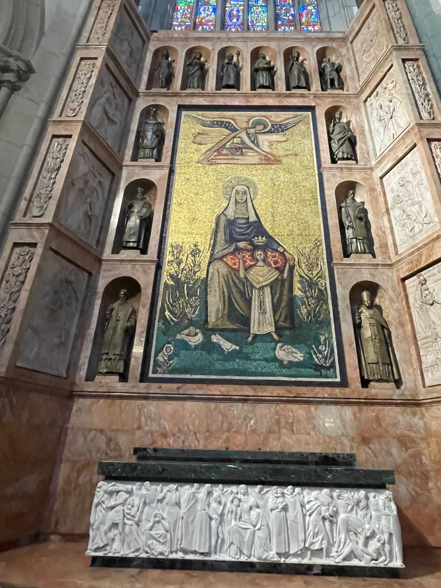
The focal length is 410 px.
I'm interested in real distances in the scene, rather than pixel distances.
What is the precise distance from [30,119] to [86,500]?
5.39 metres

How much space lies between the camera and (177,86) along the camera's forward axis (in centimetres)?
758

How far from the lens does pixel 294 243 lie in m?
6.05

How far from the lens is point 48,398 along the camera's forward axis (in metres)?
4.85

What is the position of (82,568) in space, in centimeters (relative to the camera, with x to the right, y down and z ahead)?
(-114, 226, 366)

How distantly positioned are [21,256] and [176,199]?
8.11ft

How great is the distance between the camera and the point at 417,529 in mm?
4450

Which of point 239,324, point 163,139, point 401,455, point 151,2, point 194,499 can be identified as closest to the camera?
point 194,499

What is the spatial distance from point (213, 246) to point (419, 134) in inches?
131

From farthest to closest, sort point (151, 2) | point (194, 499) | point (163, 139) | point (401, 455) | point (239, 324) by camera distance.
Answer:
point (151, 2)
point (163, 139)
point (239, 324)
point (401, 455)
point (194, 499)

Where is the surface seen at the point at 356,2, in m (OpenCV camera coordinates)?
(2.90, -6.20, 8.13)

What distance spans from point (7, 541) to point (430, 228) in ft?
19.0

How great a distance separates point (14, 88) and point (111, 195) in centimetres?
229

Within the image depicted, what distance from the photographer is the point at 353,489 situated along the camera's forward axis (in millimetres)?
3703

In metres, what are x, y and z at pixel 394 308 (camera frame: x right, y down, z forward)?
(2.35, 0.18, 5.47)

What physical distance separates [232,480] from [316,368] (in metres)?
1.97

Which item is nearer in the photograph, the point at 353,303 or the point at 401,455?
the point at 401,455

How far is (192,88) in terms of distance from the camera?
24.9 ft

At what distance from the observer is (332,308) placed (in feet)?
18.3

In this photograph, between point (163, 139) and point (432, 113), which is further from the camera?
point (163, 139)

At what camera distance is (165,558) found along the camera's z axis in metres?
3.69

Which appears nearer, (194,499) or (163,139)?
(194,499)

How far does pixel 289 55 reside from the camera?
7985 millimetres
